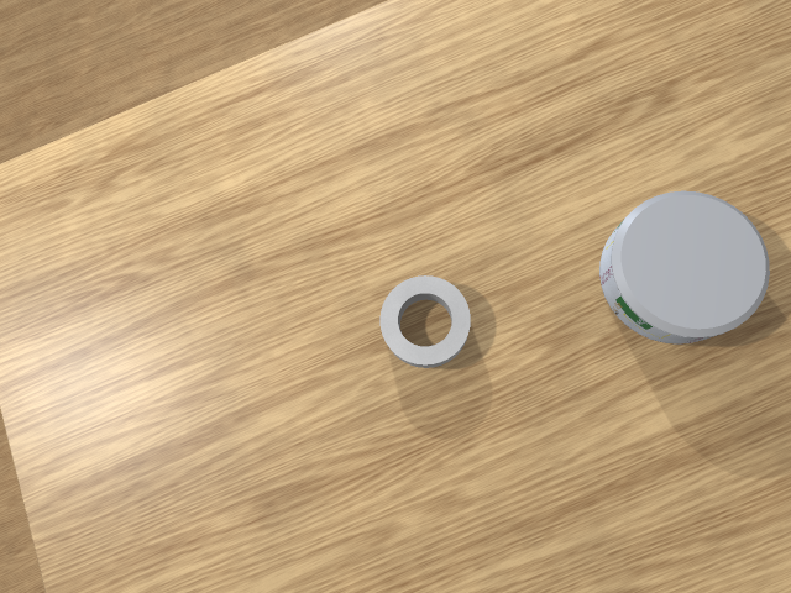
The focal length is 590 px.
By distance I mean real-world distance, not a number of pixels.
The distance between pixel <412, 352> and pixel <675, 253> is 16 centimeters.
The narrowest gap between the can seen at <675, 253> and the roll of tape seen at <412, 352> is 8 centimeters.
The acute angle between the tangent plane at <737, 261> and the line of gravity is 90°.
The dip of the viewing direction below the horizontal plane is 77°.
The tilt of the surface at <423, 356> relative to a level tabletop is 0°.
